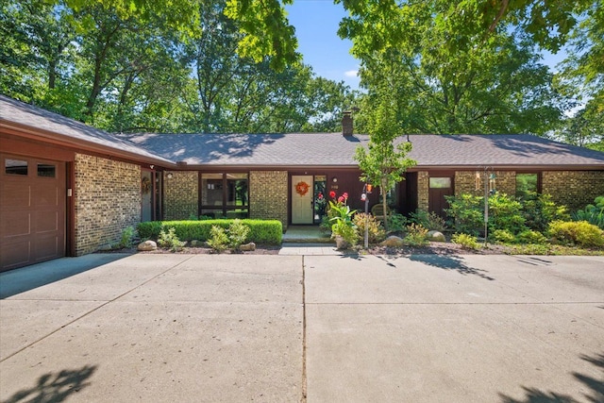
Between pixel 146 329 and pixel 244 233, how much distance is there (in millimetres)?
4888

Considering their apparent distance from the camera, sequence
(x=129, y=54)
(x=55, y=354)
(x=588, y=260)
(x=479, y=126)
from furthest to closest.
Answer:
(x=479, y=126) > (x=129, y=54) > (x=588, y=260) > (x=55, y=354)

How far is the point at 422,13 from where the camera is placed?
5.57 metres

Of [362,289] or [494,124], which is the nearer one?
[362,289]

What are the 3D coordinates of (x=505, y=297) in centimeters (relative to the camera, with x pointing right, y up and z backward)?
(308, -146, -456)

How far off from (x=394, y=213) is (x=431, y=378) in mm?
9721

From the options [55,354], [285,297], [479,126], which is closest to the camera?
[55,354]

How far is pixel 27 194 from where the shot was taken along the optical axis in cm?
628

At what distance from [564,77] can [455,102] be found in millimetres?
7972

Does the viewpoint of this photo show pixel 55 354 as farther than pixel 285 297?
No

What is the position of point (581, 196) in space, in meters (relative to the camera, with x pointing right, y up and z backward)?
(10.65, 0.18, -11.47)

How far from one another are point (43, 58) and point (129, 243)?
53.4ft

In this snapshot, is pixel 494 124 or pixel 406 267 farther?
pixel 494 124

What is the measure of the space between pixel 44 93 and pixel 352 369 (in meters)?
21.2

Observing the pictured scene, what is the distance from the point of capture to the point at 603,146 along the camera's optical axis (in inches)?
1153

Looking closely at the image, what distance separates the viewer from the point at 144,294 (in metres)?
4.59

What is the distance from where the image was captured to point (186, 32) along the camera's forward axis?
600 centimetres

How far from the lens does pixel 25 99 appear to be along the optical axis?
15.5m

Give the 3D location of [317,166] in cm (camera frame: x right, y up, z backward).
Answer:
(57, 128, -1104)

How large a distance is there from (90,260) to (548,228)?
508 inches

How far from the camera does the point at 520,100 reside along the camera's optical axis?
72.1 ft

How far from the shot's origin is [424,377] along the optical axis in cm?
258

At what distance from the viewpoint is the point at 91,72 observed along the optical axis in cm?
2059
